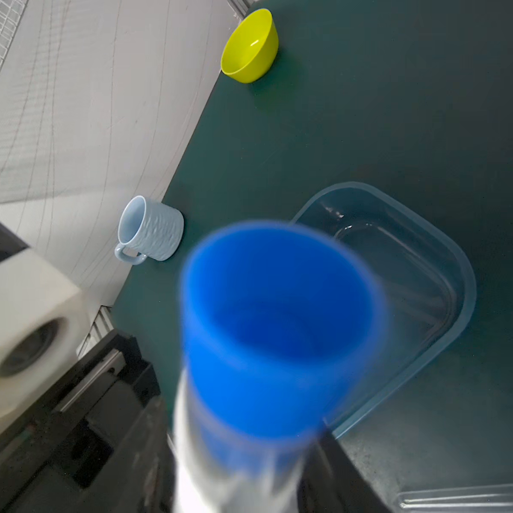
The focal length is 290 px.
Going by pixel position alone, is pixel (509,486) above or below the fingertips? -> below
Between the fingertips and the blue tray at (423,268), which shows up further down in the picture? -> the fingertips
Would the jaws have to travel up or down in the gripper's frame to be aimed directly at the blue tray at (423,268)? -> down
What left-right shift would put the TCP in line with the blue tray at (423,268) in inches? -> right 7.3
